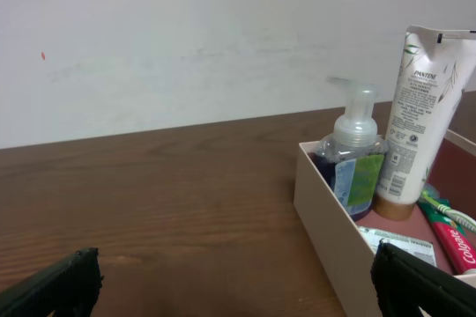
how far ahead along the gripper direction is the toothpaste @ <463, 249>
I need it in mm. Still 141 millimeters.
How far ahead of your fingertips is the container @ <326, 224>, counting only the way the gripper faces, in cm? Around 14.4 centimeters to go.
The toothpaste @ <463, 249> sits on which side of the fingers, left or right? Hmm, right.
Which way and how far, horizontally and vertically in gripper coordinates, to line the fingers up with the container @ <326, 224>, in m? Shift 0.091 meters right and 0.101 meters down.
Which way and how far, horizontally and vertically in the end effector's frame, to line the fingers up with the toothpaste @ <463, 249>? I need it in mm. It's 229 millimeters right and 130 millimeters down.
